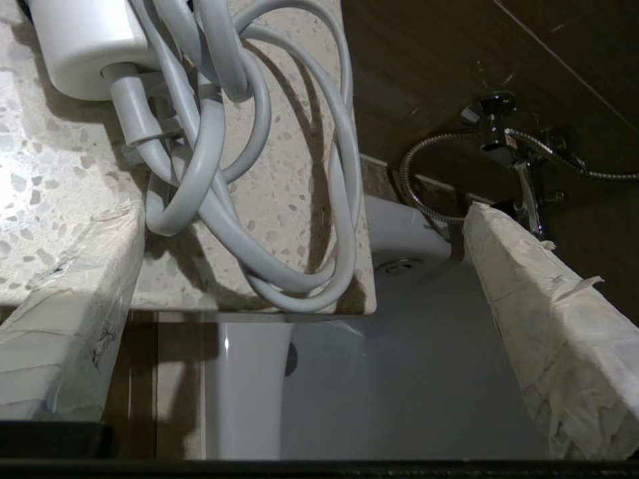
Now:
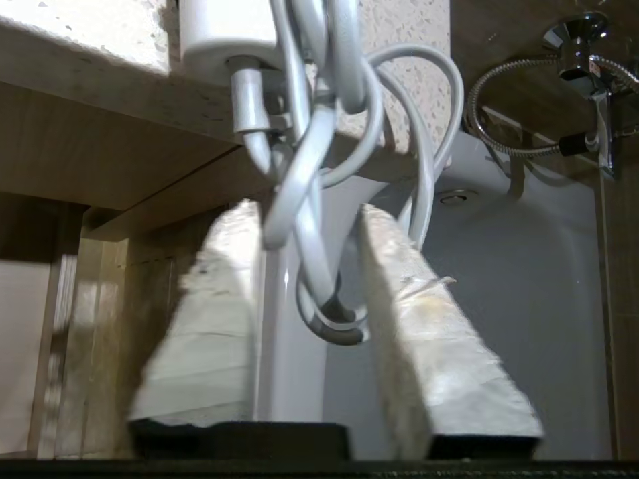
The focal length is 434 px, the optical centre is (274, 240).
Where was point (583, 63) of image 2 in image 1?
[500, 138]
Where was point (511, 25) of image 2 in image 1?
[430, 105]
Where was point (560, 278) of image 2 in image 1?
hidden
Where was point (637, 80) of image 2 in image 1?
[551, 150]
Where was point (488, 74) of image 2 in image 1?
[415, 147]
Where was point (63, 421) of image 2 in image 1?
out of view
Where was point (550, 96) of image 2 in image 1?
[475, 162]
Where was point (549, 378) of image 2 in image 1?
[518, 438]
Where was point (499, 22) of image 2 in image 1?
[418, 103]
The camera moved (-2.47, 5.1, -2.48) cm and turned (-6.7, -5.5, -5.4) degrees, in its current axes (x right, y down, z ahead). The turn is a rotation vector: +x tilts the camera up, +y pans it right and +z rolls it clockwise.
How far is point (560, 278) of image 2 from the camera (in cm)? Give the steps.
Match in image 1: hidden, so can't triangulate
Depth ≈ 74.8 cm
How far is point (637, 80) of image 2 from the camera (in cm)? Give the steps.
Match in image 1: (551, 150)
Lens distortion: small
Corrected for the turn = (551, 150) rotated by (6.7, 5.5, 5.4) degrees = (634, 119)
Shift in y = 119 - 80 = 39 px
Pixels from centre = 119 - 240 = -121 px
Depth = (focal length * move down - pixels from centre * move ahead) / shift = (434 * 5.1 - (-121) * (-2.48)) / 39 = (2213.4 - 300.08) / 39 = 1913.32 / 39 = 49.1 cm
